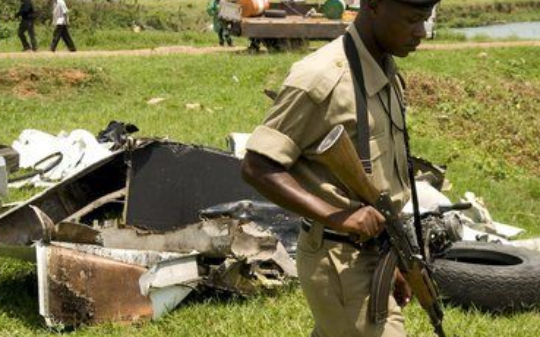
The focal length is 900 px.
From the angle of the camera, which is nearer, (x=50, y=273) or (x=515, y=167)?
(x=50, y=273)

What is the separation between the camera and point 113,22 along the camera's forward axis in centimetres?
3475

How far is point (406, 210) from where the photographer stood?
774cm

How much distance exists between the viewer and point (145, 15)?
38.0 m

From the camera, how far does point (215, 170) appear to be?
7.53 m

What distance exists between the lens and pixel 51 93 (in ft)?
56.3

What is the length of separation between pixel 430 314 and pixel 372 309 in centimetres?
52

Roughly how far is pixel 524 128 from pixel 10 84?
992cm

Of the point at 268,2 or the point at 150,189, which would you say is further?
the point at 268,2

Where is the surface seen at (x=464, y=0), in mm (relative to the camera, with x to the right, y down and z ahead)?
(15736, -13538, 72824)

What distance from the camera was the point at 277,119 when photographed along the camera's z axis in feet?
10.2

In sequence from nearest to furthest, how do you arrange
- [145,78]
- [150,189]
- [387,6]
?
1. [387,6]
2. [150,189]
3. [145,78]

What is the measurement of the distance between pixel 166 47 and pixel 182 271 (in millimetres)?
21417

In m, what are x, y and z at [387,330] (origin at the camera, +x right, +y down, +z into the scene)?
(0.41, 0.57, 3.14)

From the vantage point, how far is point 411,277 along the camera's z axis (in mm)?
3318

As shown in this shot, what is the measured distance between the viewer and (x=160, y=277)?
241 inches

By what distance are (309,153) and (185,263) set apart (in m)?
3.28

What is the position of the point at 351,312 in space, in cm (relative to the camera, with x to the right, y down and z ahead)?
(29, 51, 316)

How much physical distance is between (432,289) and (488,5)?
218ft

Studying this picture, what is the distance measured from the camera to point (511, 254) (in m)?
7.01

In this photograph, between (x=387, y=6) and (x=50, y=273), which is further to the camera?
(x=50, y=273)

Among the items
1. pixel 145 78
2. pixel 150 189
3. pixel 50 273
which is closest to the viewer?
pixel 50 273

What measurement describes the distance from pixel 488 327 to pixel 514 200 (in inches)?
238
